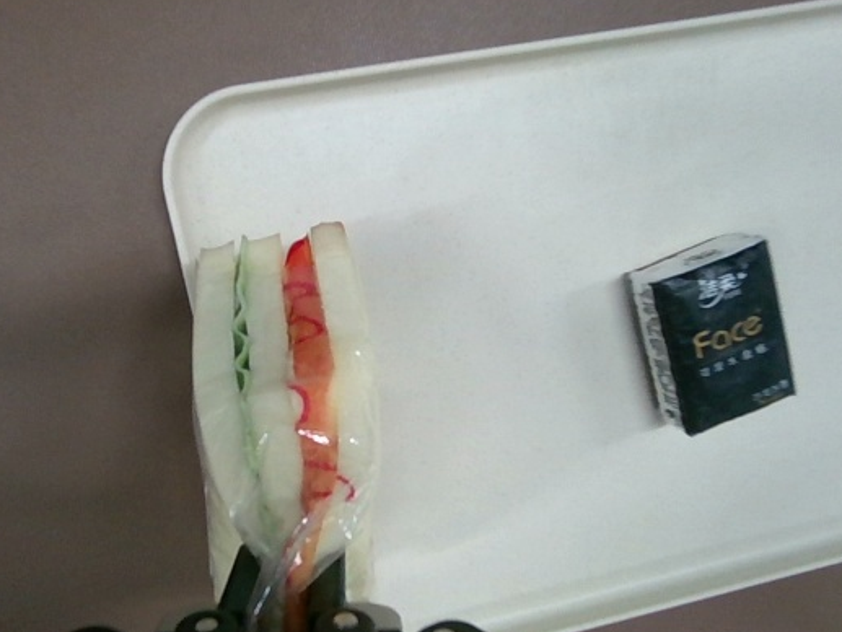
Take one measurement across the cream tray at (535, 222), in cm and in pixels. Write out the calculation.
Physical size ≈ 27.1 cm
Edges: (521, 47), (607, 622)
Apparent size = √((607 − 521)² + (622 − 47)²) = 581 px
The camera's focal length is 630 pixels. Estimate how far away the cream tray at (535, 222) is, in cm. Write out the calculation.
Distance from the camera = focal length × physical size / apparent size = 630 × 27.1 / 581 = 29.4 cm
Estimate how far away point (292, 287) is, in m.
0.19
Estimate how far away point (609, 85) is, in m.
0.27
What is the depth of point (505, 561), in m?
0.30
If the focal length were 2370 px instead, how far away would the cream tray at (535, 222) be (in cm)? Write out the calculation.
Distance from the camera = focal length × physical size / apparent size = 2370 × 27.1 / 581 = 110.5 cm
